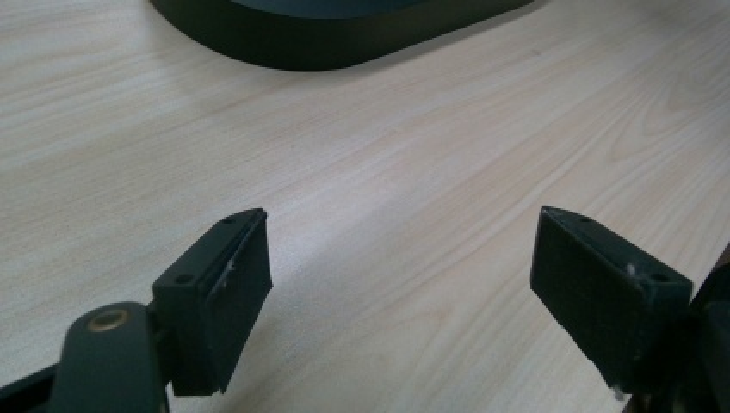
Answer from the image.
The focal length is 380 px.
How far off is the point at (0, 147) from whoever took this picture? Measure in cm. Use a full sentence.
The camera sees the point at (0, 147) at a depth of 13.0cm.
I need to know which is nearer the camera, the point at (489, 114) or the point at (358, 376). Use a full sentence.
Comparing the point at (489, 114) with the point at (358, 376), the nearer to the camera is the point at (358, 376).
From the camera, how far is the point at (651, 107)? Measure in cm. Use a full sentence.
The range from the camera to the point at (651, 107) is 23.9cm.
